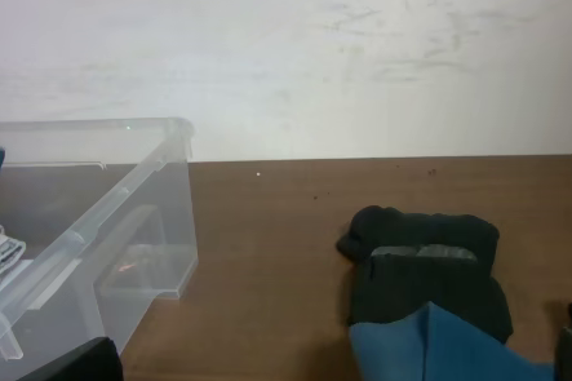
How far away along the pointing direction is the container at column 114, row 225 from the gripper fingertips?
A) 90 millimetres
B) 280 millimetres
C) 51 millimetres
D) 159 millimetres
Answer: D
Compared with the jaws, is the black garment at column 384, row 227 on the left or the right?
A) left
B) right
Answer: B
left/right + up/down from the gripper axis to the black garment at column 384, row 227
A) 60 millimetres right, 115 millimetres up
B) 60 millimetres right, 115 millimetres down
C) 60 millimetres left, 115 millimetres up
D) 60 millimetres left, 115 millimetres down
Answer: B
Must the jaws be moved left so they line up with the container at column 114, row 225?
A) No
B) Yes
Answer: B
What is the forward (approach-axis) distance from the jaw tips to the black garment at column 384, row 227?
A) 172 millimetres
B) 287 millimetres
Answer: B
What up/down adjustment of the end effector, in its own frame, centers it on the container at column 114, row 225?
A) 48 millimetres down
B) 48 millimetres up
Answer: A
